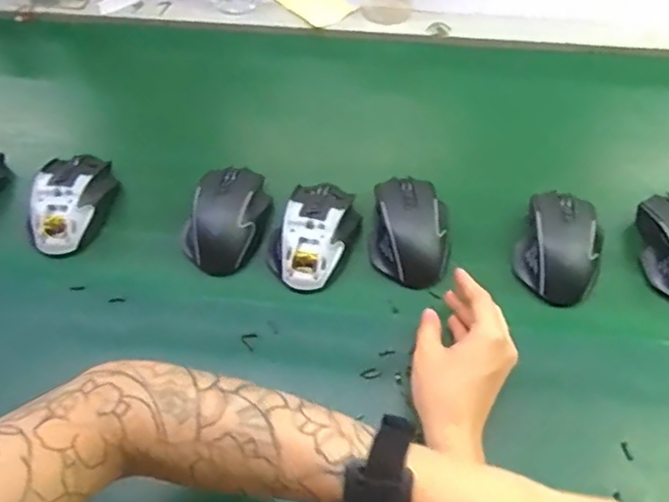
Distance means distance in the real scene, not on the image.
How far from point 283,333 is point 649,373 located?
1.013 ft

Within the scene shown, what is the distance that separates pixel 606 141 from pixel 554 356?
35.0cm

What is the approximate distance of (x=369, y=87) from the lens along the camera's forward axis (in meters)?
0.80

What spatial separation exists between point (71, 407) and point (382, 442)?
170 millimetres

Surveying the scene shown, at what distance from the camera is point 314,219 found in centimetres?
58.7

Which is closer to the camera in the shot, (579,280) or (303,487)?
(303,487)

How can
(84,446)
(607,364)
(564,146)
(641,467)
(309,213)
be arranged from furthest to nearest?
1. (564,146)
2. (309,213)
3. (607,364)
4. (641,467)
5. (84,446)

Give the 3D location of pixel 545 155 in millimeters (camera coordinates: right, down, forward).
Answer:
(263, -120, 789)

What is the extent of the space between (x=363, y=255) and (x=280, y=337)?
0.376ft

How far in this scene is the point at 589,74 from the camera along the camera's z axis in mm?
746

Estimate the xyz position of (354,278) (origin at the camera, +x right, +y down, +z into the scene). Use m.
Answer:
(0.018, 0.026, 0.590)

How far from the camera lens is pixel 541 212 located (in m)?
0.58

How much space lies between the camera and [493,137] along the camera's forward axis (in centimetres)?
79.7

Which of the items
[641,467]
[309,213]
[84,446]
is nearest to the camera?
[84,446]

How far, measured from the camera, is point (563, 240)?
56.6cm

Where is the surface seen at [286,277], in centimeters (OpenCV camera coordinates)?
(-4.4, 2.4, 57.9)

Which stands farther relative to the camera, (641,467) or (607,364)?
(607,364)

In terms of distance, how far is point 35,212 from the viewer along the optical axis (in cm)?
61.2

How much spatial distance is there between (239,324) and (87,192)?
21.0 cm

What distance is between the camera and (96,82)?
812 mm

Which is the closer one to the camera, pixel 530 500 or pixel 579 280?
pixel 530 500

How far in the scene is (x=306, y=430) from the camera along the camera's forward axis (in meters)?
0.34

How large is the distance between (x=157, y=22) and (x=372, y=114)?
31.4cm
